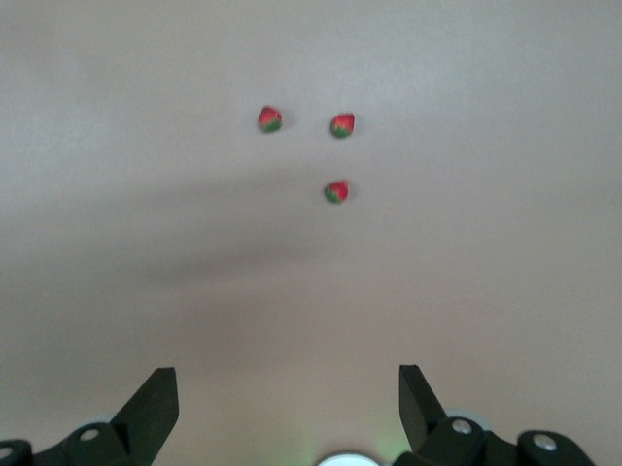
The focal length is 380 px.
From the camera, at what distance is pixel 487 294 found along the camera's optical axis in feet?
2.001

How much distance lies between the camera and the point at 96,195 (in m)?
0.575

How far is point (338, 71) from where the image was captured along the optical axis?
0.518 m

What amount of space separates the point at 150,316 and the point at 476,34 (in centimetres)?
65.5

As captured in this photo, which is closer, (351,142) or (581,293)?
(351,142)

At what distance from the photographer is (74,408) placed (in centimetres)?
69.0

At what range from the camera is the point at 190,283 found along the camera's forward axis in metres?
0.614

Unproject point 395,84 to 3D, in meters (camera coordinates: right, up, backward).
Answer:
(0.114, 0.209, -0.522)

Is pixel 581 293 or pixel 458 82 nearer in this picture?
pixel 458 82

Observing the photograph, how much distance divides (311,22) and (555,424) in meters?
0.795

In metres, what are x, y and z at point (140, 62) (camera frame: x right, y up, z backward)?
(-0.241, 0.239, -0.519)

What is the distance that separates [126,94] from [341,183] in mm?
332

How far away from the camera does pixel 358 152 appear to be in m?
0.550

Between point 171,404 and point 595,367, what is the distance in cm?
75.6

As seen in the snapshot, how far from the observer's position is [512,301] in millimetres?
612

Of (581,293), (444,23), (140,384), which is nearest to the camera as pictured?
(444,23)

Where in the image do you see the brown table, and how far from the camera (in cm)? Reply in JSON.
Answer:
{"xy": [485, 292], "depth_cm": 60.9}

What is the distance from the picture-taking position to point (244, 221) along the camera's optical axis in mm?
583
